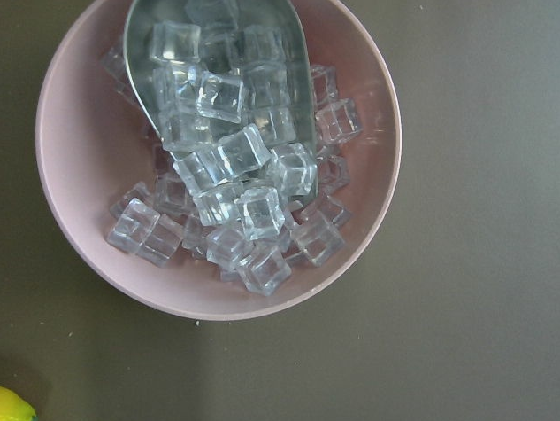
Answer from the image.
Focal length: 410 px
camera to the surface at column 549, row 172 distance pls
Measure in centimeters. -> 33.4 centimeters
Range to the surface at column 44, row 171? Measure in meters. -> 0.221 meters
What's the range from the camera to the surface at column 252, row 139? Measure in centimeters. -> 22.9 centimeters
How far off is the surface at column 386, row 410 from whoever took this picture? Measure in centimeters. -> 33.4 centimeters
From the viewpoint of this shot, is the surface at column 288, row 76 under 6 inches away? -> no
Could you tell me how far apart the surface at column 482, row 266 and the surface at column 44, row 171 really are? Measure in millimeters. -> 321 millimeters
